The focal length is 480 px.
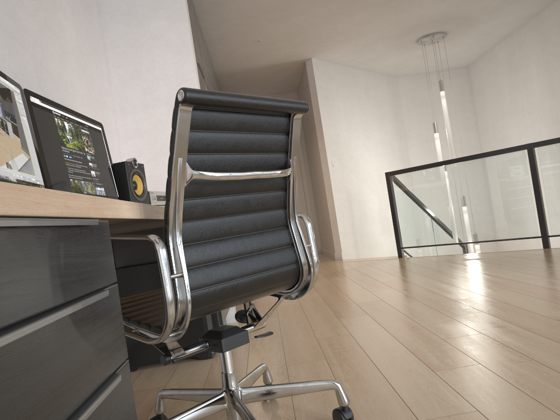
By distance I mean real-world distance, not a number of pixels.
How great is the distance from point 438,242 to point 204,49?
317 cm

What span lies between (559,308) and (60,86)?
8.96 ft

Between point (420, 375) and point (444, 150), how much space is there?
6.85 meters

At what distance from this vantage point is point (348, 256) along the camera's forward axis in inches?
254

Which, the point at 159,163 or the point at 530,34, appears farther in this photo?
the point at 530,34

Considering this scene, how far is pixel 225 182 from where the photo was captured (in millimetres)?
1314

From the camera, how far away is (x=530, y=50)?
6.33m

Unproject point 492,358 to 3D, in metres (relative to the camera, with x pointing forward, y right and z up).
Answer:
(1.86, 0.82, -0.57)

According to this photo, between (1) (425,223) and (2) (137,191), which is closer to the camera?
(2) (137,191)

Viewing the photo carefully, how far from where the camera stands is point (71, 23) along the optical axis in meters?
2.75

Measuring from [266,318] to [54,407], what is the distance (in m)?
1.00

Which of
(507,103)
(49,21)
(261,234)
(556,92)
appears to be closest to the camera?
(261,234)

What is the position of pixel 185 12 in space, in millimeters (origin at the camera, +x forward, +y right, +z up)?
(3380, -658, 1378)

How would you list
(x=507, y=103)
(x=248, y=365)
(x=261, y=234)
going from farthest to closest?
(x=507, y=103)
(x=248, y=365)
(x=261, y=234)

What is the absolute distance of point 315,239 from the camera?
796 cm

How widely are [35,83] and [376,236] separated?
18.2 feet

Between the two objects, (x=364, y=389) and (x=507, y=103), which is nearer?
(x=364, y=389)

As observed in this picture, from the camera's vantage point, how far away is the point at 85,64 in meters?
2.89

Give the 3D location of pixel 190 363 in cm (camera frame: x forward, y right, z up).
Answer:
(246, -45, -78)

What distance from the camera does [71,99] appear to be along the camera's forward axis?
2.56m

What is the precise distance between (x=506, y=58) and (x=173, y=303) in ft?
23.5

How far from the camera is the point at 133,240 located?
2708 mm

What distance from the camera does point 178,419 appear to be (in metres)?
1.34
